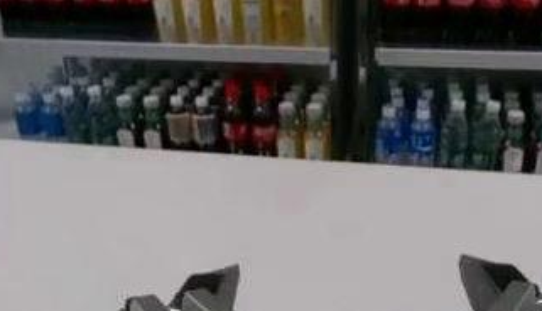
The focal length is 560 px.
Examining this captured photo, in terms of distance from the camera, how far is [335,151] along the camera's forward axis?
1.338m

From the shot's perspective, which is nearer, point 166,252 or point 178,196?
point 166,252

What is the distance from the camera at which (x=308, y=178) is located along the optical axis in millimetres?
585

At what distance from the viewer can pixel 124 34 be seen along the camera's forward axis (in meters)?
1.421

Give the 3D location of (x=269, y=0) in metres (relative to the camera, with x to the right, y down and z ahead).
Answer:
(-0.001, -0.359, 1.309)

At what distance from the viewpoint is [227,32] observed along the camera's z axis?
4.425 ft

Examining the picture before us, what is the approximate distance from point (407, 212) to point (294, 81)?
1050 millimetres

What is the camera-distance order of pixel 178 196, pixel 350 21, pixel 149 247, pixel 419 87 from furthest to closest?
pixel 419 87
pixel 350 21
pixel 178 196
pixel 149 247

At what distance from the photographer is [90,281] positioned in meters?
0.464

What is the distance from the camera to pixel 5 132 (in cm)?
163.0

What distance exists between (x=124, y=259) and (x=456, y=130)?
3.235 ft

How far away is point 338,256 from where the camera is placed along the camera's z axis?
1.531 ft

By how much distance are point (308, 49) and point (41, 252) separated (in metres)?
0.896

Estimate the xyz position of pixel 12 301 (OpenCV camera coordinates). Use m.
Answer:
(-0.193, 0.110, 0.448)

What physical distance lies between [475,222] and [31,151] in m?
0.506

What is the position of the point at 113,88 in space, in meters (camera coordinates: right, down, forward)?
(-0.411, -0.177, 1.545)

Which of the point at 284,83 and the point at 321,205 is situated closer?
the point at 321,205

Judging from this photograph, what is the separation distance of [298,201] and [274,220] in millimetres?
37

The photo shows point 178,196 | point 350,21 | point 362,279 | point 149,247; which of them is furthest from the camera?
point 350,21

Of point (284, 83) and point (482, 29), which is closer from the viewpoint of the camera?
point (482, 29)

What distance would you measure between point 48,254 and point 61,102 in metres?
1.095

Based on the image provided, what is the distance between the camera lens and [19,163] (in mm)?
661

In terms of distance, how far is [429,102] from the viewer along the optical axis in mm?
1356
